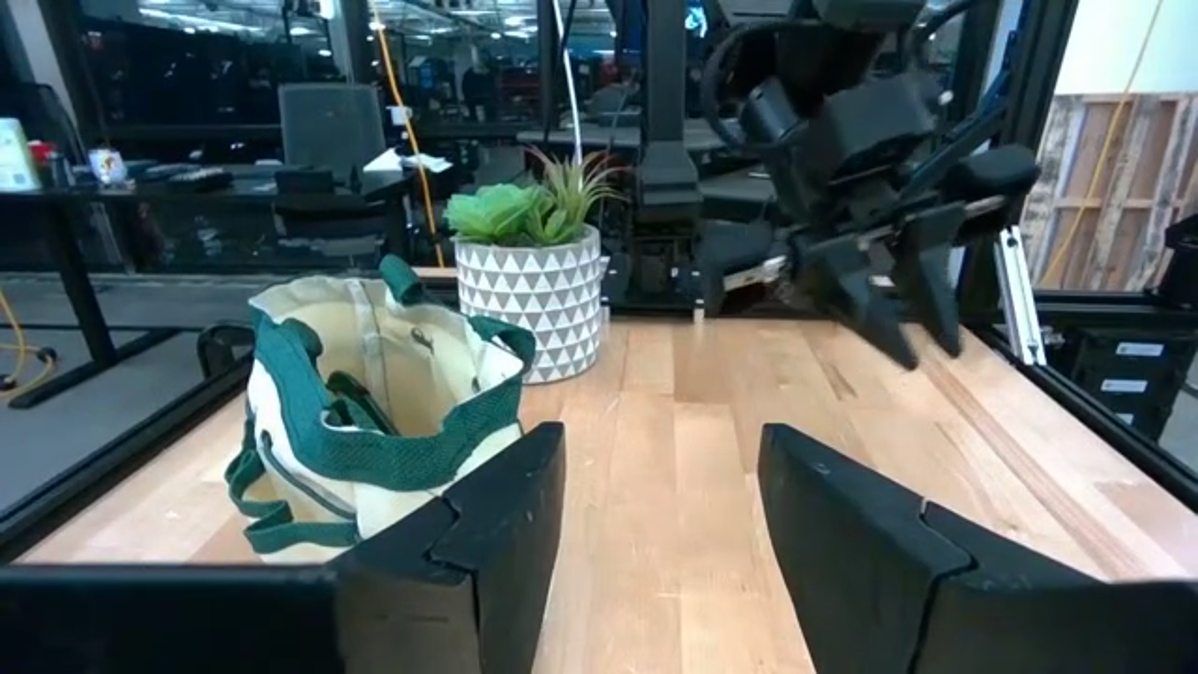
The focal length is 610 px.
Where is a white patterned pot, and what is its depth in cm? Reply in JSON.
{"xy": [530, 287], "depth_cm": 51.8}
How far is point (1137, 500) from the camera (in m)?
0.403
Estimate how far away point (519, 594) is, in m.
0.076
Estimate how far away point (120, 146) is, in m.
3.506
